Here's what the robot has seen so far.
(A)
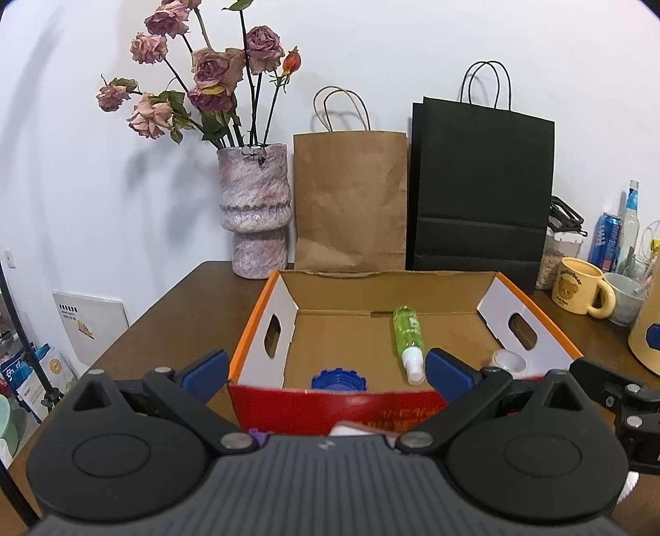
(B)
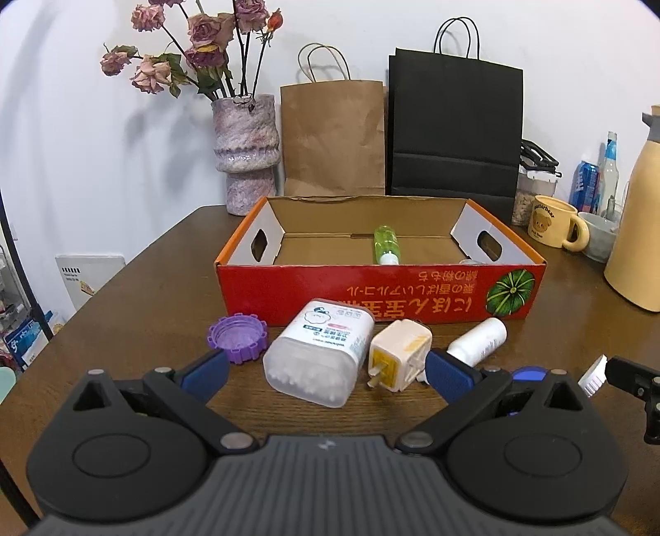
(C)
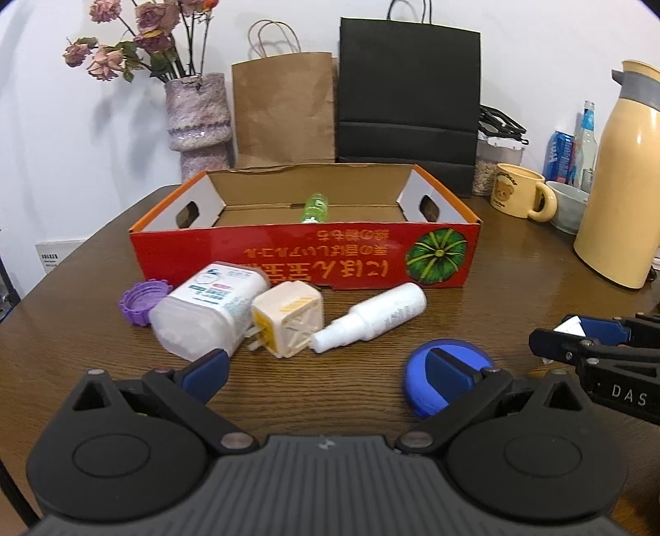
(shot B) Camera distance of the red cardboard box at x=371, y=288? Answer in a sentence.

It's about 0.275 m away.

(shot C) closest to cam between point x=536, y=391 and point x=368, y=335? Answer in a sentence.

It looks like point x=536, y=391 is nearer.

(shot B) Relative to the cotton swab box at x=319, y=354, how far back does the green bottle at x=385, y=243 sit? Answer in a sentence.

It's 0.191 m farther away.

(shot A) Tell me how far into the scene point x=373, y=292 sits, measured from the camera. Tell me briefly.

Roughly 0.435 m.

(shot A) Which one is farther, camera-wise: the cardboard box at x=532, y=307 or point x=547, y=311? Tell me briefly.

point x=547, y=311

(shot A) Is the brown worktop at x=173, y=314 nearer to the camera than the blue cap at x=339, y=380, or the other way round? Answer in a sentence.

The blue cap is closest.

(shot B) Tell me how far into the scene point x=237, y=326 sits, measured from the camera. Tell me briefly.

Roughly 0.274 m from the viewpoint.

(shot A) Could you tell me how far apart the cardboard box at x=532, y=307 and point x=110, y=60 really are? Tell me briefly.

~1.034 m

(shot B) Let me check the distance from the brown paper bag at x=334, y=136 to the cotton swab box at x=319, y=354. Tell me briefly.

About 0.475 m.

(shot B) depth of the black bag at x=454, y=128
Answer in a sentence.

Its depth is about 0.479 m.

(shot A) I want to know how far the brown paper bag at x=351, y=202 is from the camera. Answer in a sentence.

The depth is 0.535 m.

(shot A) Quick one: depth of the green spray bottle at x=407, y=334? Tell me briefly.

Depth: 0.350 m.

